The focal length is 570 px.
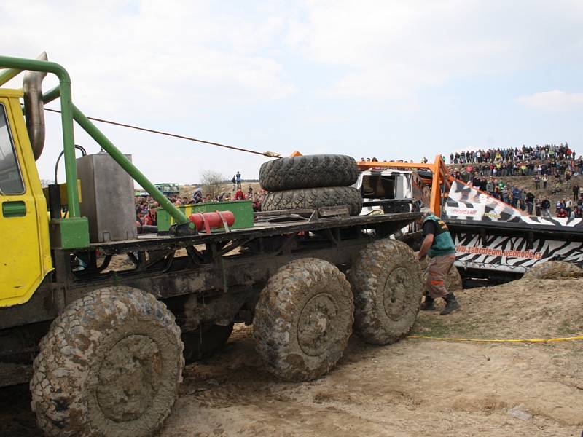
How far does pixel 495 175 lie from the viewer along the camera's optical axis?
43.5m

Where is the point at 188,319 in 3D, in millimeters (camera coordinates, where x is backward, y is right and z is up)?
(-5117, -922, -903)

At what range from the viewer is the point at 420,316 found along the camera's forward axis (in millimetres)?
7715

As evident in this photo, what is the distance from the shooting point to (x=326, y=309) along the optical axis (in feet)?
18.2

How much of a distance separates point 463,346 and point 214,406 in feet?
9.40

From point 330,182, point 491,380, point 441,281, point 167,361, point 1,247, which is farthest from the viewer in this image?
point 441,281

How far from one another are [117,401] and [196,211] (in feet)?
5.87

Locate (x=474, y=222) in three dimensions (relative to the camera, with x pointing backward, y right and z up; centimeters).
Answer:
(-1109, 354, -8)

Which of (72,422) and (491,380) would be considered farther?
(491,380)

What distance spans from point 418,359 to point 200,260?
2488mm

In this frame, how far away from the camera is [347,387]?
5.24 metres

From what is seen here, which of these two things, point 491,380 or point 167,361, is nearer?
point 167,361

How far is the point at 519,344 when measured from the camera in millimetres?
6078

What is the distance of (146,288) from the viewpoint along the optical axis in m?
4.64

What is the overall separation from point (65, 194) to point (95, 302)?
0.98m

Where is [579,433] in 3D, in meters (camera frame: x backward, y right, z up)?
(-4.13, 2.08, -1.55)

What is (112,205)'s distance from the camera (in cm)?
441

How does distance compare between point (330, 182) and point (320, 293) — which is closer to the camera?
point (320, 293)

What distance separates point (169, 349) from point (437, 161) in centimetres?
891

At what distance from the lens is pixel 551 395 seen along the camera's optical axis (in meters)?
4.73

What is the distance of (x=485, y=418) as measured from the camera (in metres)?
4.43

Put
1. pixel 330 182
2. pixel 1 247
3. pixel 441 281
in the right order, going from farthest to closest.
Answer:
pixel 441 281
pixel 330 182
pixel 1 247

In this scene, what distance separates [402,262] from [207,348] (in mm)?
2441
